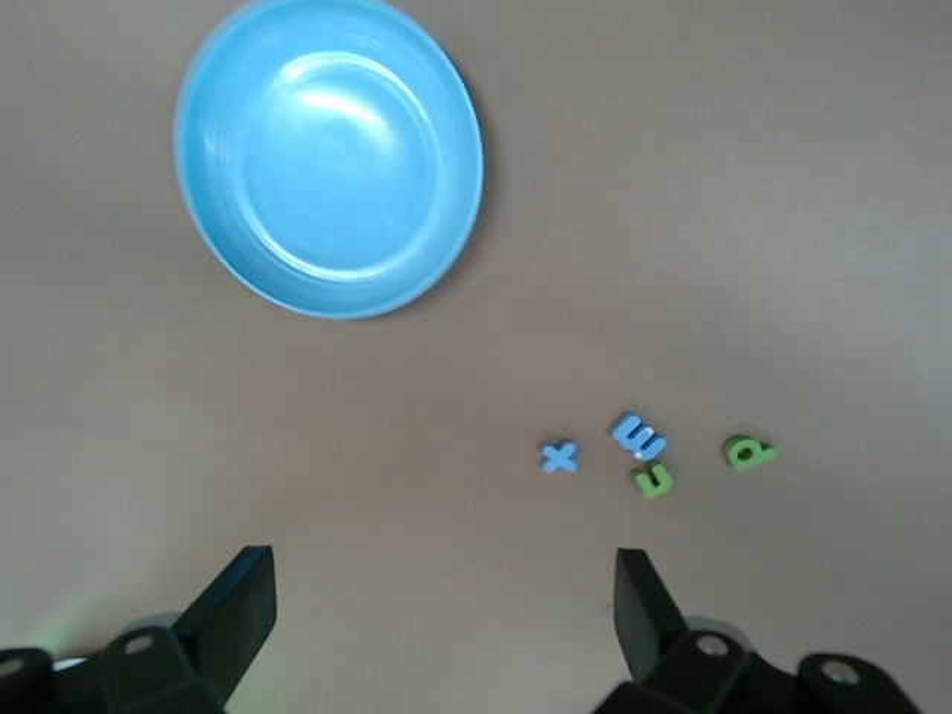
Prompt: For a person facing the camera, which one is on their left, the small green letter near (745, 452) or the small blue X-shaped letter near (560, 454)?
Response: the small green letter

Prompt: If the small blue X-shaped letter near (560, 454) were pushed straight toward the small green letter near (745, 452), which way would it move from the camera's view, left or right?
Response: right

